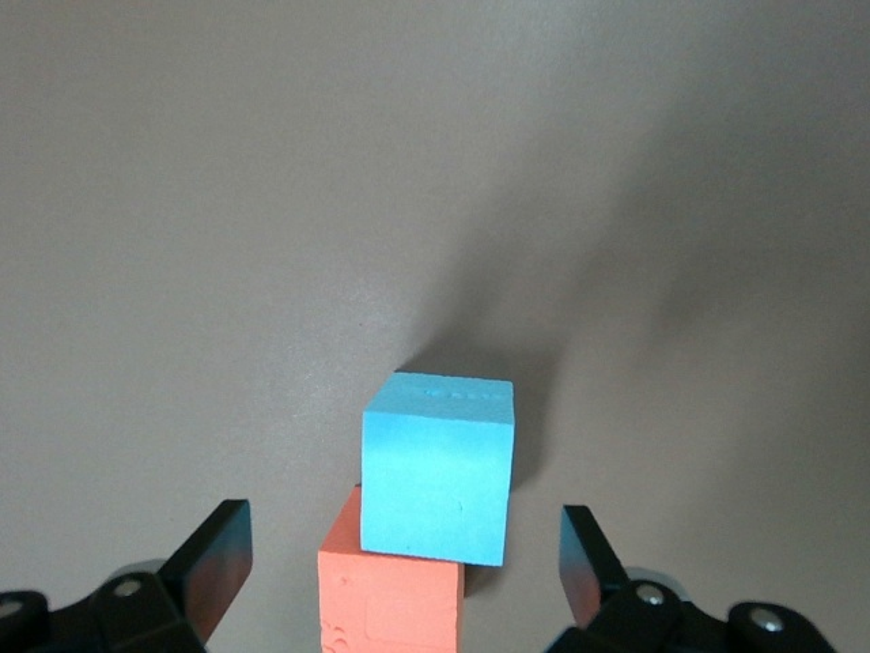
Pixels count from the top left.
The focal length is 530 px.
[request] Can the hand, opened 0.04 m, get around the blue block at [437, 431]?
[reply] no
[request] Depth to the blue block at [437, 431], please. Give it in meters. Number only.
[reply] 0.20
